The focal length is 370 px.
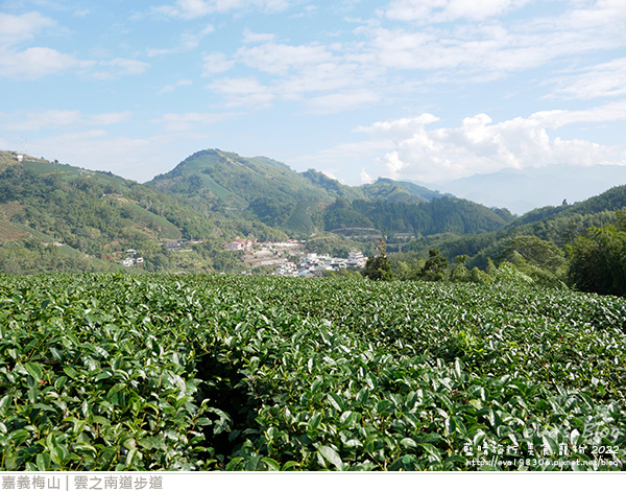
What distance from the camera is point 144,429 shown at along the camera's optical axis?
1.66m

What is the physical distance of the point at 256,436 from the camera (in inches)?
79.6

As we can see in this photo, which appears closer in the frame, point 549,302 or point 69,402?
point 69,402

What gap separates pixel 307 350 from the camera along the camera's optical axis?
233cm

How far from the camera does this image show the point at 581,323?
192 inches

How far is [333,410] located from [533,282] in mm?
17464

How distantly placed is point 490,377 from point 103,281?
4.98 m

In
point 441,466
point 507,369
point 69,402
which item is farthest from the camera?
point 507,369

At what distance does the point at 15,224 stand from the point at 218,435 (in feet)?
319

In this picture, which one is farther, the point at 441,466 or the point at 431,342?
the point at 431,342

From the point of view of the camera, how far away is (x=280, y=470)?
1386 mm

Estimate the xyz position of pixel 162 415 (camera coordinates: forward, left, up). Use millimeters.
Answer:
(1744, 717, -807)

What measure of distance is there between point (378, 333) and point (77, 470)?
10.3ft

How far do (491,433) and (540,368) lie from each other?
1623 millimetres

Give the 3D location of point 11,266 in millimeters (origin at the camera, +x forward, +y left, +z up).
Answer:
(45156, 37075, -2634)

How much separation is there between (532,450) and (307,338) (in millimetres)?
1459

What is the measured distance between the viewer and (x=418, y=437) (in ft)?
5.00

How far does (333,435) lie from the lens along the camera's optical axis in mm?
1520

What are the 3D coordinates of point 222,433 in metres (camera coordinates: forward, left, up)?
(2.29, 0.56, -1.17)

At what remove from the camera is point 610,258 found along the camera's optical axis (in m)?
11.9

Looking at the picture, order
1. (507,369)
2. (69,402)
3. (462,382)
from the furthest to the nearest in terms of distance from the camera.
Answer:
(507,369) → (462,382) → (69,402)

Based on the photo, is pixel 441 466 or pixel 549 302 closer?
pixel 441 466

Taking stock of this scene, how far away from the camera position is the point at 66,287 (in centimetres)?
420
